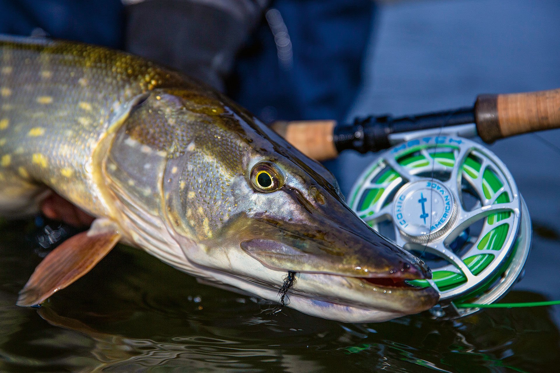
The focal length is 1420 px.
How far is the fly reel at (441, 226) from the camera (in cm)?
75.6
